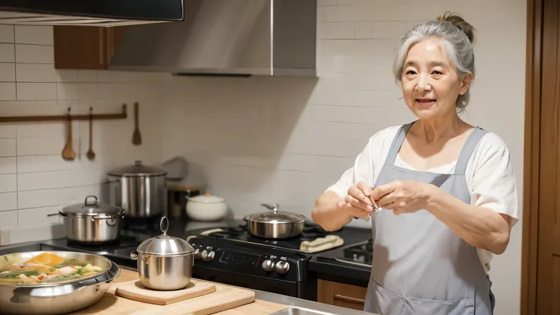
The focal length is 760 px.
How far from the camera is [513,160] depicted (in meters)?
3.37

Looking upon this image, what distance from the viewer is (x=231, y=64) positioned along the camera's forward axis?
3.79 m

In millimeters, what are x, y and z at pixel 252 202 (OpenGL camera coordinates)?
(-161, -259, -4395)

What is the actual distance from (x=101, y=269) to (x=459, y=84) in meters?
1.29

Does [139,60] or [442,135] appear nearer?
[442,135]

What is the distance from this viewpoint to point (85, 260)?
2543 mm

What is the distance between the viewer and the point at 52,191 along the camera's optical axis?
4172 millimetres

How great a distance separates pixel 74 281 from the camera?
2188mm

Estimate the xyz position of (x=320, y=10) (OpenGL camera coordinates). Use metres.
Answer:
(0.21, 0.77, -3.96)

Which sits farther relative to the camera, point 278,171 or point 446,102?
point 278,171

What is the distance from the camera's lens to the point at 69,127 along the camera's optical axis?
421 cm

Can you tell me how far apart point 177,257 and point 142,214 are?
79.9 inches

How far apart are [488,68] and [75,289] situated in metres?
2.13

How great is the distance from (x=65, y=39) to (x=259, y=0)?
45.5 inches

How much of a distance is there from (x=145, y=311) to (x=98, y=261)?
386mm

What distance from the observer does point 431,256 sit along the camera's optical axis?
2.47 metres

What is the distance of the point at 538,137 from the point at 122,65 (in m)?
2.24

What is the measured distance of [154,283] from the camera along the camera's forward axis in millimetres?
2371

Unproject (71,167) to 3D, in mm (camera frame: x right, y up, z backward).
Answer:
(-1171, -58, -4258)

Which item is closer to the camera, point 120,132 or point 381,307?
point 381,307

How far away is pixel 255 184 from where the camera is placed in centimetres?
437
